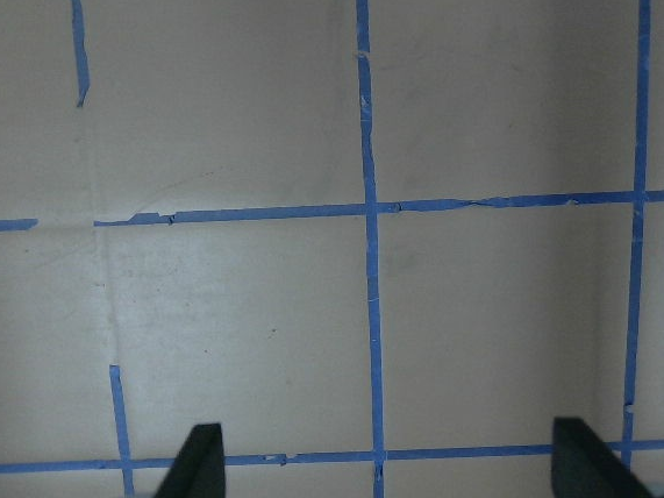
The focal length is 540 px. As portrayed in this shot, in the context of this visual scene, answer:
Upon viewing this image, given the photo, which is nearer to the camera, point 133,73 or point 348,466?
point 133,73

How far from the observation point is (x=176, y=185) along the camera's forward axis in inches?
19.10

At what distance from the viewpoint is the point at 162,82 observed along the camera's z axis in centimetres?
46.9

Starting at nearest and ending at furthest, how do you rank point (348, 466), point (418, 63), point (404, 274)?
point (418, 63) < point (404, 274) < point (348, 466)

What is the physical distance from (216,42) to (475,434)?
43.0cm

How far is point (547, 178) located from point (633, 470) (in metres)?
0.30

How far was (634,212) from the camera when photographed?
476 millimetres

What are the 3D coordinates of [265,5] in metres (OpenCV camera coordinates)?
(-0.056, -0.206, 0.455)

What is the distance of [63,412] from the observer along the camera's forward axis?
52.8 cm

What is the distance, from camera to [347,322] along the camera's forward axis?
504mm

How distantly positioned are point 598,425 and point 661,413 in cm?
6.0

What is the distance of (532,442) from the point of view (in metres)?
0.52

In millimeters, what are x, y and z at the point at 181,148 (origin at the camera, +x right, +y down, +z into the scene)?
(-132, -89, 479)

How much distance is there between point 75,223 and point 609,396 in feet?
1.71

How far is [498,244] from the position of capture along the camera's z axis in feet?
1.59

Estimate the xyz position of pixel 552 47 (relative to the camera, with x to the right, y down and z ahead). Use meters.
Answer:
(0.188, -0.172, 0.453)

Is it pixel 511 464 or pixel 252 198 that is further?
pixel 511 464

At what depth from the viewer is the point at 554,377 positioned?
0.51 m

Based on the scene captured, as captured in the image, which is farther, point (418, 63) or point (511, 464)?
point (511, 464)

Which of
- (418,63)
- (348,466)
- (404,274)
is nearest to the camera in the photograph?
(418,63)

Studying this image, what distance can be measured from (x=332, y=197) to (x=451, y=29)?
0.17m

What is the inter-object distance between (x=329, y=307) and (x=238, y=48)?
9.54 inches

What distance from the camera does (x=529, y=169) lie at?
0.47 m
